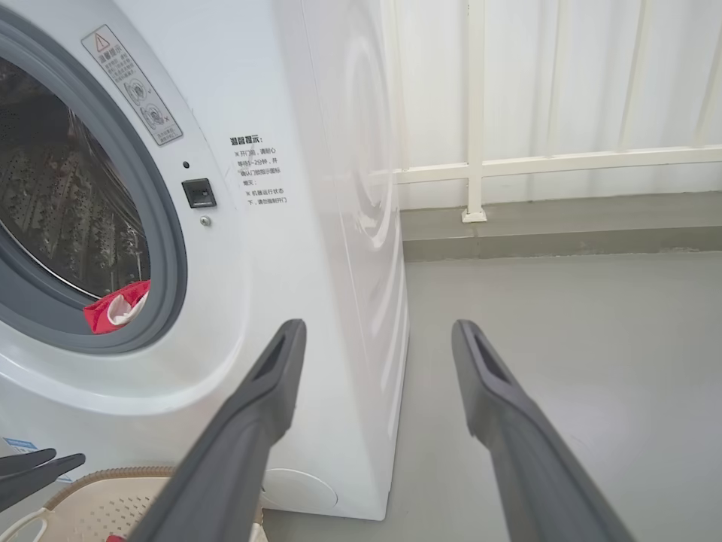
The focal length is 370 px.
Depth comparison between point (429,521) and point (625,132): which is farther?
point (625,132)
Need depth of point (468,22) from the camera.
1.033 m
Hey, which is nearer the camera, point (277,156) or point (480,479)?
point (277,156)
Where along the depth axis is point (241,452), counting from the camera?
0.065 m
